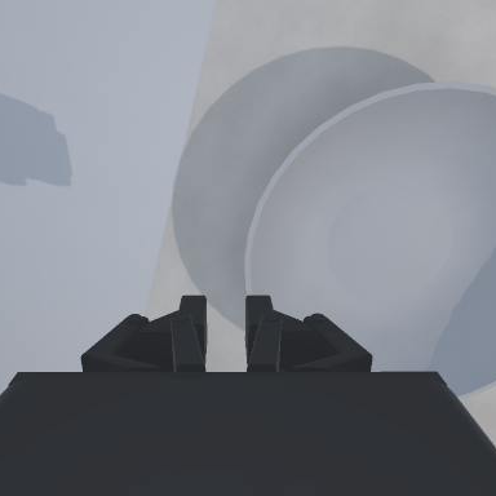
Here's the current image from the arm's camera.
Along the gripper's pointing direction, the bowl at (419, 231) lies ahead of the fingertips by 0.10 metres.
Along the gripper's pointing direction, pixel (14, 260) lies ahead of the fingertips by 0.11 metres.
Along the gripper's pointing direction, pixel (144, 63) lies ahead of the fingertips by 0.12 metres.
